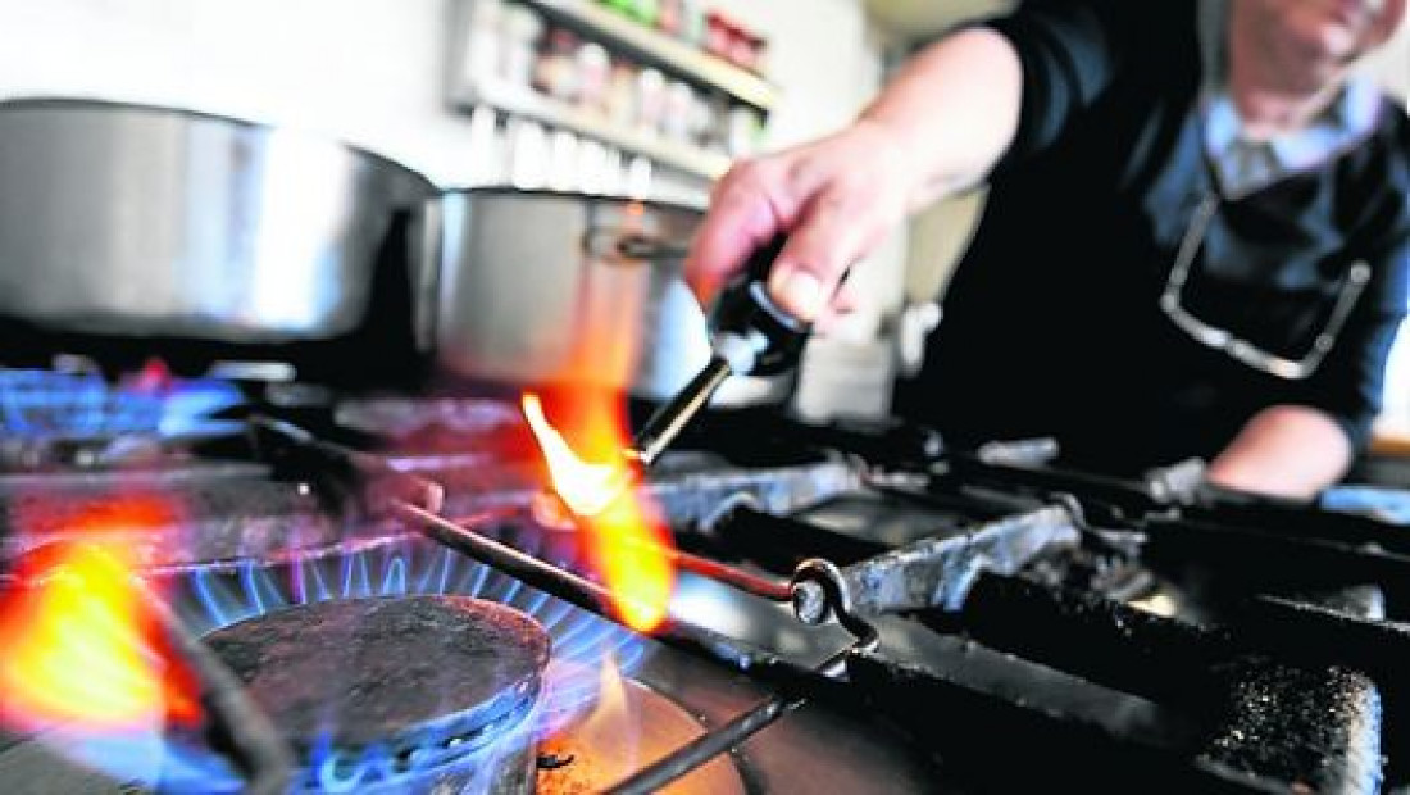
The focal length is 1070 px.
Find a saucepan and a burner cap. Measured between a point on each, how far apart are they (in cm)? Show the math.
Saucepan: at (565, 295), depth ≈ 86.3 cm
Burner cap: at (389, 669), depth ≈ 32.0 cm
Offset in the image plane ≈ 16.5 cm
Depth offset = 86.3 - 32.0 = 54.3 cm
Distance = √(offset in the image plane² + depth offset²) = √(16.5² + 54.3²) = 56.8 cm
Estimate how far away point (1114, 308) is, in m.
1.115
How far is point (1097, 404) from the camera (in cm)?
111.5
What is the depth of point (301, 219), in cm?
76.9
